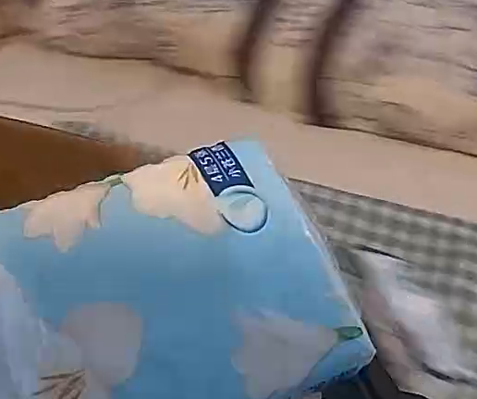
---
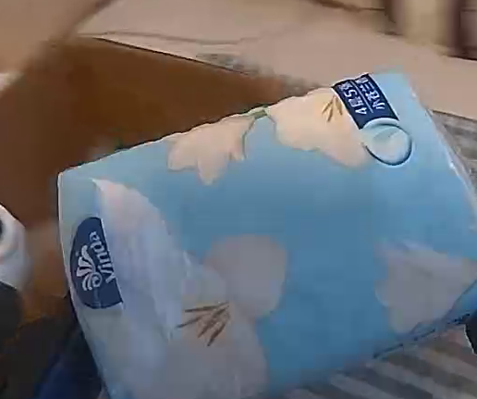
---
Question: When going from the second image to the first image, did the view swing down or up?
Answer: Up

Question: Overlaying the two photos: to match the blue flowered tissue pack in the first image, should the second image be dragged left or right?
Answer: Left

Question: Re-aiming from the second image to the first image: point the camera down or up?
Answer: Up

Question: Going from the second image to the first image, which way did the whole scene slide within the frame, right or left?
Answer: Left

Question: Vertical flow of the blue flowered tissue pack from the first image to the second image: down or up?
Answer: Up

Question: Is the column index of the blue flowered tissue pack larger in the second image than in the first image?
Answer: Yes

